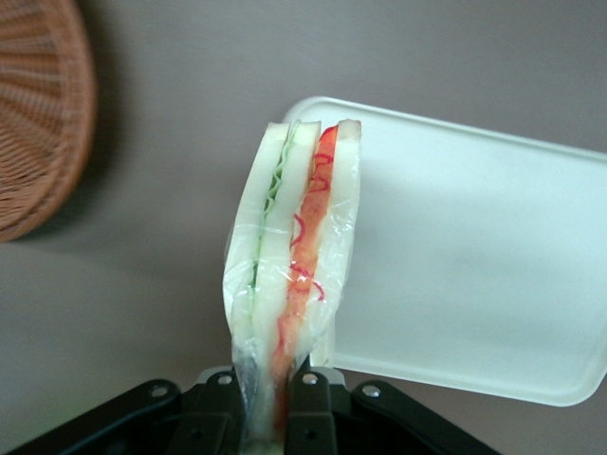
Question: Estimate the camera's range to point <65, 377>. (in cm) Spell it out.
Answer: forty-two centimetres

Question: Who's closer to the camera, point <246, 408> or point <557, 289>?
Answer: point <246, 408>

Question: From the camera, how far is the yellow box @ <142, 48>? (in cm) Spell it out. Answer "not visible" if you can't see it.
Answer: not visible

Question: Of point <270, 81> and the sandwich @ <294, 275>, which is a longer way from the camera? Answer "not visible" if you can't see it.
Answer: point <270, 81>

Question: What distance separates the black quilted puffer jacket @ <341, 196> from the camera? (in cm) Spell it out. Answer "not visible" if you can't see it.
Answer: not visible

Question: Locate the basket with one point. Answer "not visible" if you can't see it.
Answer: <37, 114>

